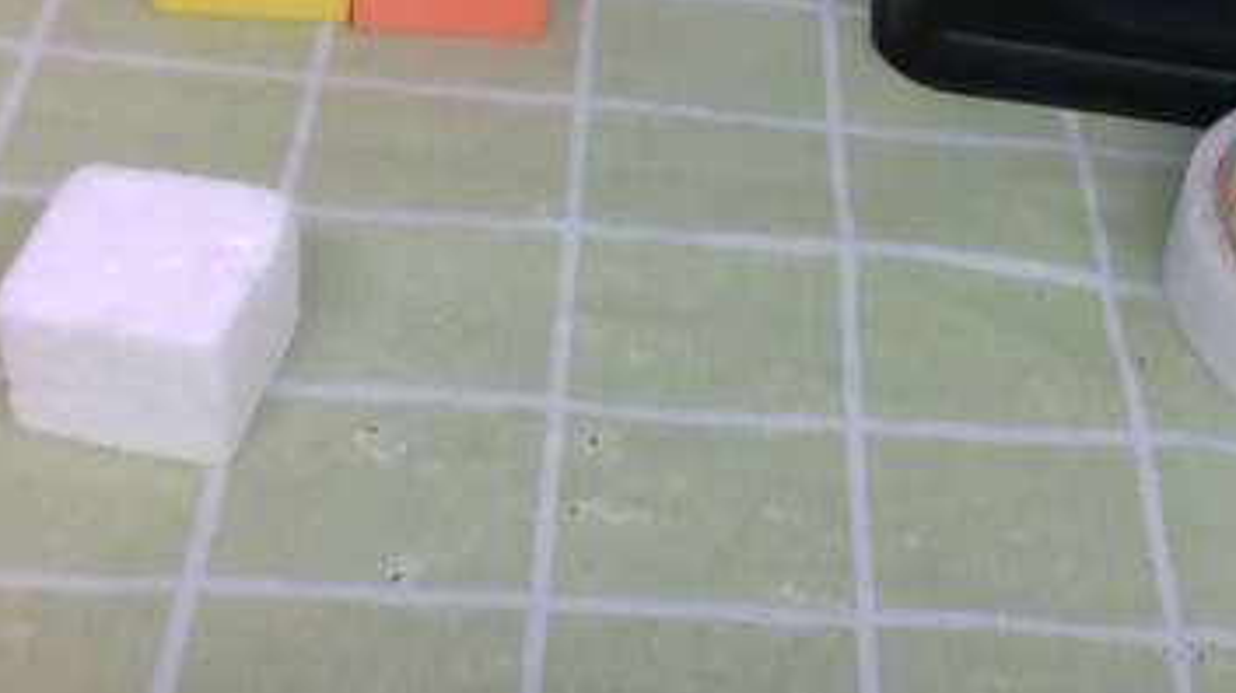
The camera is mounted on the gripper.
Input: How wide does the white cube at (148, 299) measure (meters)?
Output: Side to side, the width of the white cube at (148, 299) is about 0.046 meters.
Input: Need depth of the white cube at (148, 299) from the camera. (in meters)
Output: The camera sees the white cube at (148, 299) at a depth of 0.322 meters.
